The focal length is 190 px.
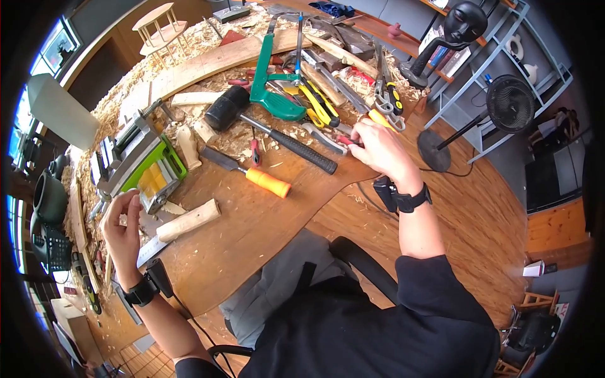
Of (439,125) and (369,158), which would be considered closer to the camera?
(369,158)

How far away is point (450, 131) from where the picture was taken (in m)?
1.355

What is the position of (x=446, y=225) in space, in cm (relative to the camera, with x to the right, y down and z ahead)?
(103.9, 27.2, 110.8)

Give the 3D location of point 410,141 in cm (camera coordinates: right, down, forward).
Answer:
(77.7, -34.1, 123.3)

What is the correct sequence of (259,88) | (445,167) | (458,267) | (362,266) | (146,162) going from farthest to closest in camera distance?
(445,167)
(458,267)
(362,266)
(259,88)
(146,162)

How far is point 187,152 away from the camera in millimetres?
317

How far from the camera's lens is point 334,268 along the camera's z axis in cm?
50.0

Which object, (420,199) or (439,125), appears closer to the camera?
(420,199)

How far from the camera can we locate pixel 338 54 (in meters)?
0.371

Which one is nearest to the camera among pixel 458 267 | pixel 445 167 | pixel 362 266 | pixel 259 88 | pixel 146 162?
pixel 146 162

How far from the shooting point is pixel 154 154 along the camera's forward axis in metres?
0.270

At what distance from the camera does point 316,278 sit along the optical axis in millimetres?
470

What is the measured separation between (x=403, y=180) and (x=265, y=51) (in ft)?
1.318

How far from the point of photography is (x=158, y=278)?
0.231m

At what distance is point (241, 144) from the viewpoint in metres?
0.349

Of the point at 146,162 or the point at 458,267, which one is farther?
the point at 458,267

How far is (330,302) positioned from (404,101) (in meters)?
0.515

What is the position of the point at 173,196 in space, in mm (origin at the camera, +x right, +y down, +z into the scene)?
(-249, 17, 310)

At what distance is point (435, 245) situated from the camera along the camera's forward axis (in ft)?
0.890

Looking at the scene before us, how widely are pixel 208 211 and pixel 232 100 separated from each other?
202 mm

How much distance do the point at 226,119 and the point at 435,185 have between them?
131.9 centimetres

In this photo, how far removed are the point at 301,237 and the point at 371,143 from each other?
363 millimetres

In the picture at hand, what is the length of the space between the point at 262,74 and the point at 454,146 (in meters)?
1.692
